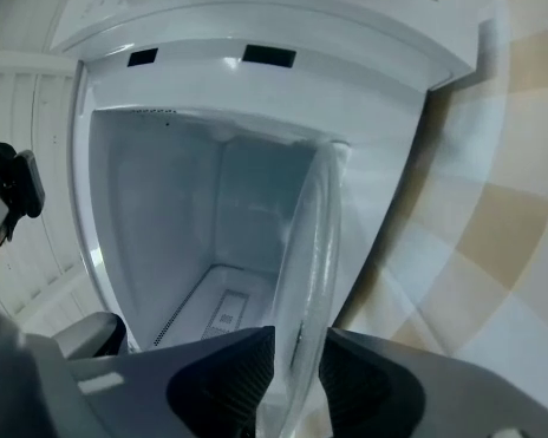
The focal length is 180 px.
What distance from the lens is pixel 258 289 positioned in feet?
1.234

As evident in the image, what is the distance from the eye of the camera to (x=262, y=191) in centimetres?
34.3

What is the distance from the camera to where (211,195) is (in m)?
0.340

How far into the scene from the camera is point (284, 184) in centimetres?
33.3

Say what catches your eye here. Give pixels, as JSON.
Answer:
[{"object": "glass plate", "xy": [311, 262]}]

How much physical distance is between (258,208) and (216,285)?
18.7cm

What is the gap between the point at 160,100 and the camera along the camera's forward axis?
9.8 cm

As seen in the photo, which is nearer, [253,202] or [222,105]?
[222,105]

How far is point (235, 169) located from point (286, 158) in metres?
0.095

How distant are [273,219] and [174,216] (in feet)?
0.606

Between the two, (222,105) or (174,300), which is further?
(174,300)

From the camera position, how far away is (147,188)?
0.583 feet

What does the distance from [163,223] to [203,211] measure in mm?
105

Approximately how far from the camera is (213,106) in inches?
3.73

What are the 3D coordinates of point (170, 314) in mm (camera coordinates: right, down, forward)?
(-181, 155, 261)

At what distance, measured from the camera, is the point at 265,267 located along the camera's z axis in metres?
0.407

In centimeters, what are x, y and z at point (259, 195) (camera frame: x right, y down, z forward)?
(-2.9, -4.6, 34.6)

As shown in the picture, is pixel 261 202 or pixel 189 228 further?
pixel 261 202
